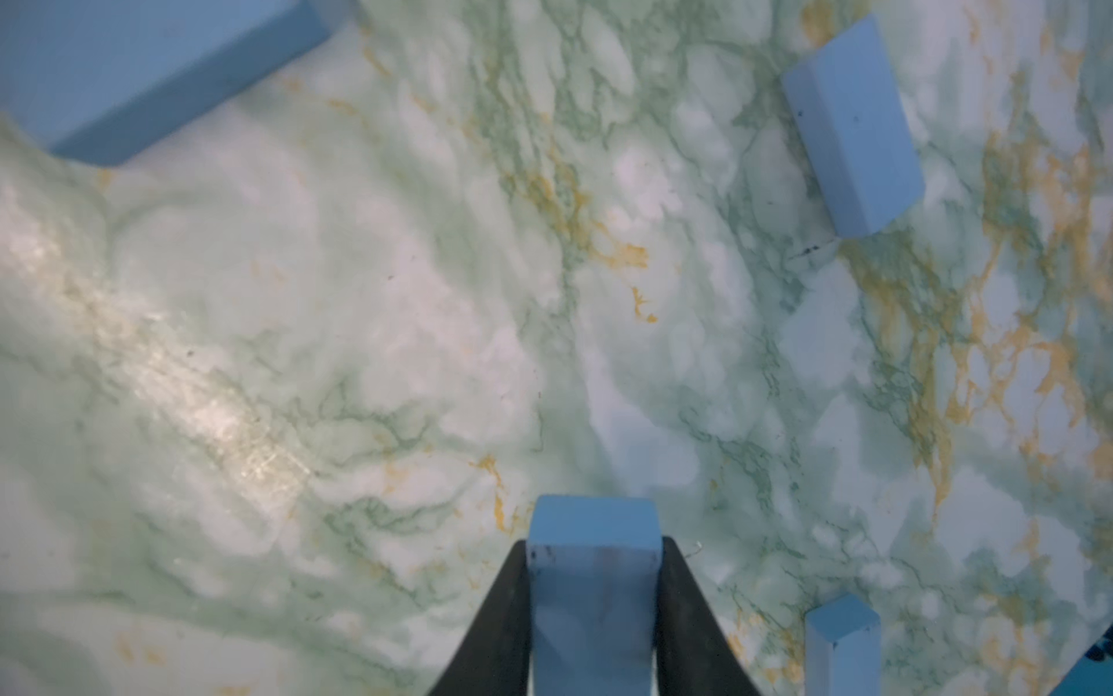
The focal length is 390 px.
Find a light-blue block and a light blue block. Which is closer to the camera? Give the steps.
Light-blue block: pixel (840, 88), depth ≈ 12.8 cm
Light blue block: pixel (844, 624), depth ≈ 17.2 cm
Comparison: 12.8 < 17.2
Closer to the camera: light-blue block
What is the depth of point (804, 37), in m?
0.14
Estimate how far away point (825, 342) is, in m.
0.16
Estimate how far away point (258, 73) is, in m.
0.09
